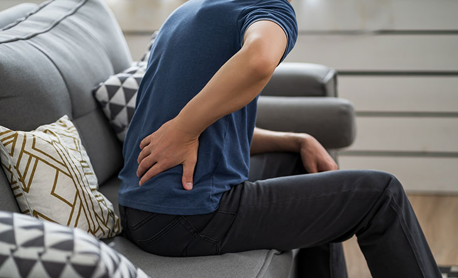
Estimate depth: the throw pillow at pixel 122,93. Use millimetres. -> 2536 millimetres
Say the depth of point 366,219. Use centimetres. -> 197.8 centimetres
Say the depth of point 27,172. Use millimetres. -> 1893 millimetres
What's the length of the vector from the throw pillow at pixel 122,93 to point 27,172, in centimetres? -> 70.2 centimetres
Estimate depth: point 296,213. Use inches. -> 77.6 inches
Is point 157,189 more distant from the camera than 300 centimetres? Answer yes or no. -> no
